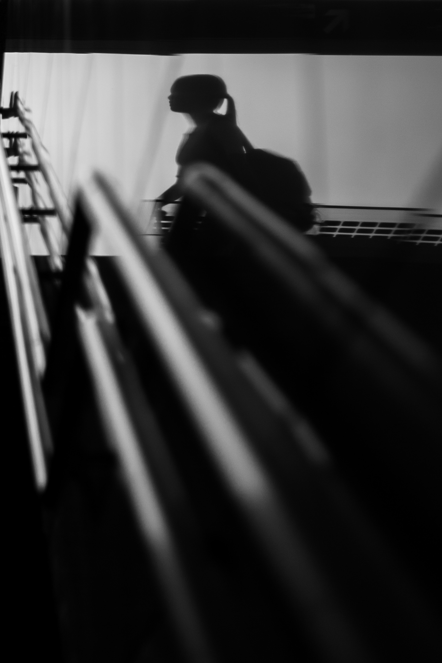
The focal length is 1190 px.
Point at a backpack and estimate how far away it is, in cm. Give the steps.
Position in the image: (275, 184)
Edge pixels: (242, 136), (314, 221)
Size in pixels = √((314 − 242)² + (221 − 136)²) = 111 px
Real size ≈ 38.6 cm
Depth = focal length × real size ÷ size in pixels = 1190 × 38.6 ÷ 111 = 413.8 cm
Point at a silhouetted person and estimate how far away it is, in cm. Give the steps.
Position in the image: (236, 151)
Edge pixels: (171, 89), (311, 224)
Size in pixels = √((311 − 171)² + (224 − 89)²) = 194 px
Real size ≈ 72.5 cm
Depth = focal length × real size ÷ size in pixels = 1190 × 72.5 ÷ 194 = 444.7 cm
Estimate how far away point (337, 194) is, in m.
3.782
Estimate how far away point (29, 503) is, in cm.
369.9
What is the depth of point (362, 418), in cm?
282.2
